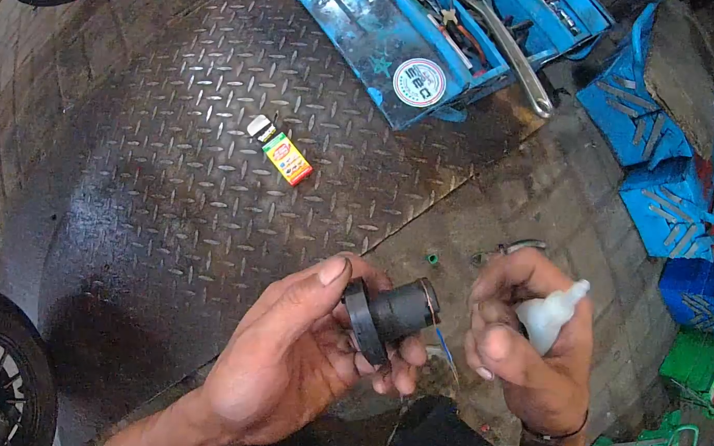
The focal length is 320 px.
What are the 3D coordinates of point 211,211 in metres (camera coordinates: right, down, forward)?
(-0.238, -0.021, 0.487)

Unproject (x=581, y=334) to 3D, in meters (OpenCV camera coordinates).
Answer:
(0.131, 0.063, 0.145)

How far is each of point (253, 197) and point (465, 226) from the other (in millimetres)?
349

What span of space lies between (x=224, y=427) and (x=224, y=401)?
0.024 metres

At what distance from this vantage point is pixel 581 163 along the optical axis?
0.540m

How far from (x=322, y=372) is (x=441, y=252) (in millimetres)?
363

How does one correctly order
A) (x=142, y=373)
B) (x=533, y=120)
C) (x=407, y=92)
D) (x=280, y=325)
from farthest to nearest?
(x=533, y=120) > (x=142, y=373) > (x=407, y=92) > (x=280, y=325)

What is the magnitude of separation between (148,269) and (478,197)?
1.927 feet

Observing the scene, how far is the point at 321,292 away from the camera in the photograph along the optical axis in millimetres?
145

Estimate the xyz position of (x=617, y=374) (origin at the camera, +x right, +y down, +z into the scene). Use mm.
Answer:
(646, 364, 529)

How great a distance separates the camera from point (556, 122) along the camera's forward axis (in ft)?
1.777

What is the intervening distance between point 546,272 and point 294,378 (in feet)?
0.532

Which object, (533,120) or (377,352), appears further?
(533,120)

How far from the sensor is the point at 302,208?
0.495 metres

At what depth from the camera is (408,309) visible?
14.8cm

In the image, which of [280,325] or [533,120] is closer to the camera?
[280,325]

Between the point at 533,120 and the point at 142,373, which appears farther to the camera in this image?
the point at 533,120

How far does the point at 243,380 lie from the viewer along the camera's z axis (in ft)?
0.458

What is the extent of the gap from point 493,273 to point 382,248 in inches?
13.69

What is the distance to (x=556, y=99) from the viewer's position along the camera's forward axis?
54.4cm

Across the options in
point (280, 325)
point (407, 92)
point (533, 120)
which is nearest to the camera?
point (280, 325)

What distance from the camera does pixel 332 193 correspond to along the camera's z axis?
49.9 cm

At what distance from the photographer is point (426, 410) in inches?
17.43
